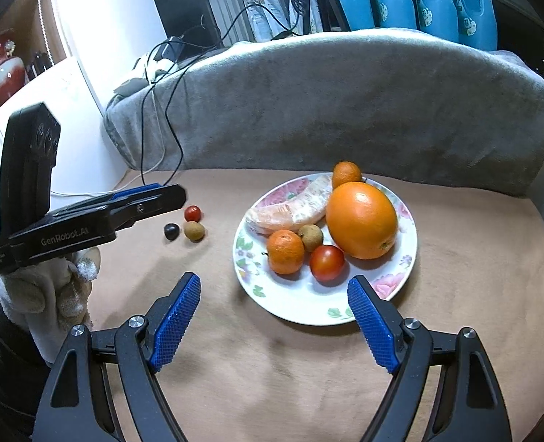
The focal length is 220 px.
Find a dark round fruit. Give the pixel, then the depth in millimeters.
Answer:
(171,230), 289 millimeters

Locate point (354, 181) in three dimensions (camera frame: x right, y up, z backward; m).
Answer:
(0.075, 0.036, -0.194)

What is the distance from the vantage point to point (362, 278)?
0.107 metres

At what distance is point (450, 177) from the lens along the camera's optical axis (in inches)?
8.76

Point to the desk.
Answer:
[470,297]

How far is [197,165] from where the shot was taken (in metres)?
0.405

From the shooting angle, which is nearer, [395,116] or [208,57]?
[395,116]

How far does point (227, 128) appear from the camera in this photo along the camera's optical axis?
1.026 feet

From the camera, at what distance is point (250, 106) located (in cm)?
27.0

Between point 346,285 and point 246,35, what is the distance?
3.525ft

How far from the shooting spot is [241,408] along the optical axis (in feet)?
0.438

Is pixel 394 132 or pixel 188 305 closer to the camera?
pixel 188 305

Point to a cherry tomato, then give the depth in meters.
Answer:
(193, 213), 0.297 meters

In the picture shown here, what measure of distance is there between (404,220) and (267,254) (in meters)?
0.135

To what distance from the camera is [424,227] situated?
204 millimetres

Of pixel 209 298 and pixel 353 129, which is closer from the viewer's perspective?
pixel 209 298

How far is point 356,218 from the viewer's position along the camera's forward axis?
0.169 m

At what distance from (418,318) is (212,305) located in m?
0.196

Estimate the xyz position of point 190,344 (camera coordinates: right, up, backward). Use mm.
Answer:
(-79, -121, -185)

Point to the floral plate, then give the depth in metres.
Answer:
(300,311), 0.163 metres

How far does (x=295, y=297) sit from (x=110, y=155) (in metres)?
0.551
